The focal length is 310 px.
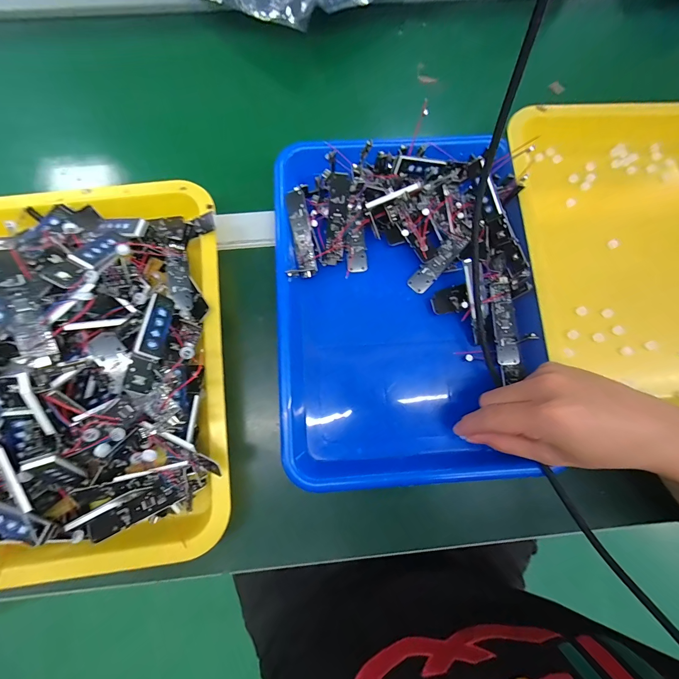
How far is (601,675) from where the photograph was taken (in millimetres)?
224

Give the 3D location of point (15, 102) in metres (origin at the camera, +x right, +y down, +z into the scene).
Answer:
(-0.500, -0.367, 0.482)

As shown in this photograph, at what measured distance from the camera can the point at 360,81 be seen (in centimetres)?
41.8

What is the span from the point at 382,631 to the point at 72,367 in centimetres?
41.0

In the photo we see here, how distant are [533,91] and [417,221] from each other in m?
0.468

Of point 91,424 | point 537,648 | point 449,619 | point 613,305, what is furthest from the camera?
point 613,305

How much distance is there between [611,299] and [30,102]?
3.434 feet

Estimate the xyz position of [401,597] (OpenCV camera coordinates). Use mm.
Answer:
(72, 298, 360)

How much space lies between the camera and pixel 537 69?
1.701 ft

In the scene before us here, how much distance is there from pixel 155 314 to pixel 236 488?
0.548 ft

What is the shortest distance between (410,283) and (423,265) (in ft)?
0.071

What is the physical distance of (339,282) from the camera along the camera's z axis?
0.313 metres

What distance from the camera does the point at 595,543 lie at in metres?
0.225

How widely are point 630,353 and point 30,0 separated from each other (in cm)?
85.5

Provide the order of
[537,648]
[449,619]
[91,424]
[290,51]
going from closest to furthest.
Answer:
[91,424] < [537,648] < [449,619] < [290,51]

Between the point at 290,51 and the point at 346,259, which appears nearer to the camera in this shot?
the point at 346,259

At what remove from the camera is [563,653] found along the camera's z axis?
0.801ft

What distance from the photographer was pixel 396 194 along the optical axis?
0.898 feet

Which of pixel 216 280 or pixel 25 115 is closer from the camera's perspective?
pixel 216 280

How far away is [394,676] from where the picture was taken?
0.248 metres

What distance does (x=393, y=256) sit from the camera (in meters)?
0.311

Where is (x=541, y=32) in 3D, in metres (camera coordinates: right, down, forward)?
(0.322, -0.489, 0.496)

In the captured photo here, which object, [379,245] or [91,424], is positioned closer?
[91,424]
